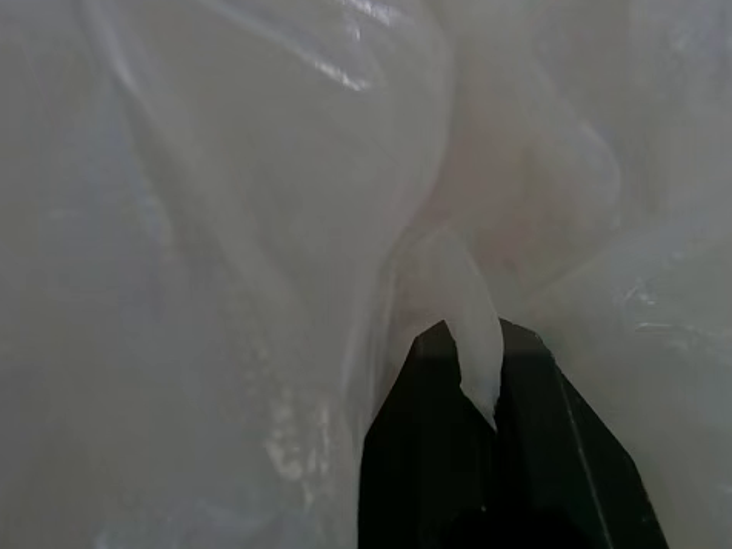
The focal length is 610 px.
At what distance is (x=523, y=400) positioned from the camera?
0.066 metres

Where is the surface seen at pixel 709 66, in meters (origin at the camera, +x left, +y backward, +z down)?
(-0.060, -0.103, -0.036)

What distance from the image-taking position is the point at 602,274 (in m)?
0.099

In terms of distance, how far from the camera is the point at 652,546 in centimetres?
5.6

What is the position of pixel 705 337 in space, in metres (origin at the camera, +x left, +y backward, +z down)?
(-0.059, -0.101, 0.011)

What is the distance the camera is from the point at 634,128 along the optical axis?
10.5 centimetres

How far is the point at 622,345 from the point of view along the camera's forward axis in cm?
9.8

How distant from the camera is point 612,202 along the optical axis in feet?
0.330

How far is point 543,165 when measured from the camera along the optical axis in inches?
4.10

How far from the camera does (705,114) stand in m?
0.103

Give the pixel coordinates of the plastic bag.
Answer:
(200,239)
